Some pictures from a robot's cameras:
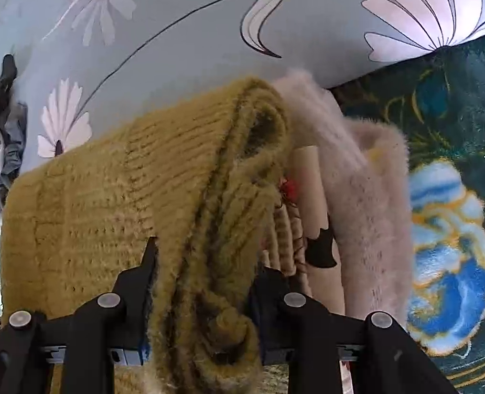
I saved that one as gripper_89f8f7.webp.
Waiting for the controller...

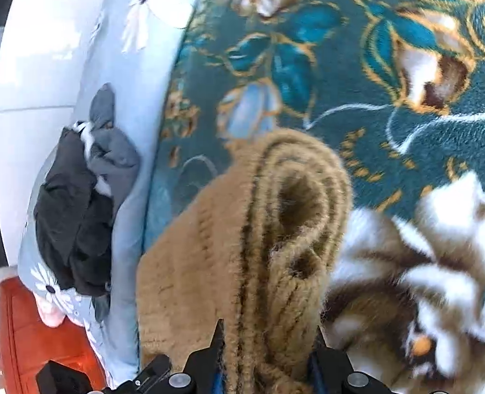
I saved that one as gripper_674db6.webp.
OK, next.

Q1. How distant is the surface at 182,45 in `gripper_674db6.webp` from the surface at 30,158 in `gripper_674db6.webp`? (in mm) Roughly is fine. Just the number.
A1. 1540

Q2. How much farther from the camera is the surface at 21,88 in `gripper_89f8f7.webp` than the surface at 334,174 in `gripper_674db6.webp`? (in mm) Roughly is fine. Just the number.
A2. 361

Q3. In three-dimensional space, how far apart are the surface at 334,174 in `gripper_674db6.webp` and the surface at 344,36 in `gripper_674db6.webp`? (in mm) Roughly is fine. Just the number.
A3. 99

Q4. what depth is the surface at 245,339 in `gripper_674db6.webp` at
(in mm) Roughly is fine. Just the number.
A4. 90

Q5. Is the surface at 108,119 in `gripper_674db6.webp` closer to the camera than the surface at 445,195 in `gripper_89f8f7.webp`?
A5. nope

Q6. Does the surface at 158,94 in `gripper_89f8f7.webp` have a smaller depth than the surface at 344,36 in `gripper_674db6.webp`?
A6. nope

